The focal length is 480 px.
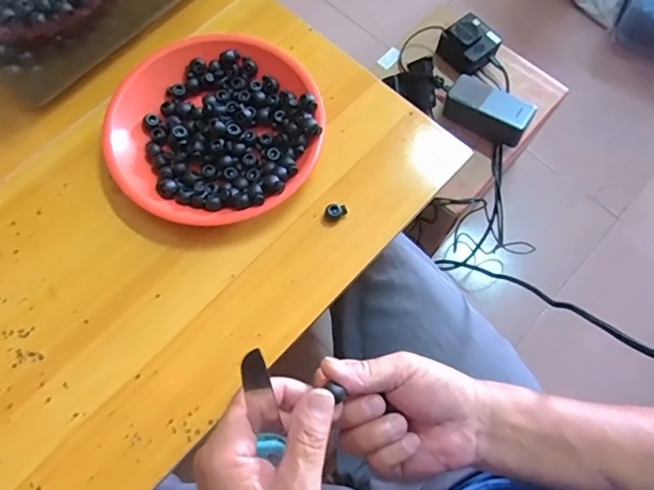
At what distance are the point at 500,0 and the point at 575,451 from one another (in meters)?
1.174

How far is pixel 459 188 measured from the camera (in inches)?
28.86

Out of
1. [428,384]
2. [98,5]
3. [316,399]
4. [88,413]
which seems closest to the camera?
[316,399]

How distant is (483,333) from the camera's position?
526mm

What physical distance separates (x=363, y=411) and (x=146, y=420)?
17.5 centimetres

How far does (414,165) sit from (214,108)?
19.5 centimetres

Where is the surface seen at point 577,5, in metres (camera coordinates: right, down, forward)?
(0.602, -0.576, 1.162)

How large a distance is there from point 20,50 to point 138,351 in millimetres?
278

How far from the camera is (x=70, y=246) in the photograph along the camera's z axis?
0.430 meters

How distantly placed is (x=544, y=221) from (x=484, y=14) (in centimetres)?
57.4

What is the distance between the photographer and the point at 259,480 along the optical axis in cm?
27.9

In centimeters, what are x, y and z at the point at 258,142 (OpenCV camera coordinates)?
(-6.4, -9.6, 45.1)

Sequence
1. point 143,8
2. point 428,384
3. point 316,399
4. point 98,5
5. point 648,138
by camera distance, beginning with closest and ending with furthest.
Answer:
point 316,399, point 428,384, point 98,5, point 143,8, point 648,138

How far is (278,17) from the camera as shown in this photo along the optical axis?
517 millimetres

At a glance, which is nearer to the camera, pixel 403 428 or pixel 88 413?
pixel 403 428

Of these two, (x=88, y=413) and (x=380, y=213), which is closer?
(x=88, y=413)

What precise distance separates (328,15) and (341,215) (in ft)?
3.015

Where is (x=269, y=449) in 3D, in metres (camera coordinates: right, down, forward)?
(-0.036, 0.129, 0.304)

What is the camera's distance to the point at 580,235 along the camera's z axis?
1000mm

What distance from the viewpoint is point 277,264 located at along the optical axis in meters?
0.424

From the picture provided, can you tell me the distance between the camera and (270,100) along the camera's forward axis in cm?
46.4

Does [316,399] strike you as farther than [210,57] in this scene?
No

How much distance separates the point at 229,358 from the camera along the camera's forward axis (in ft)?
1.307
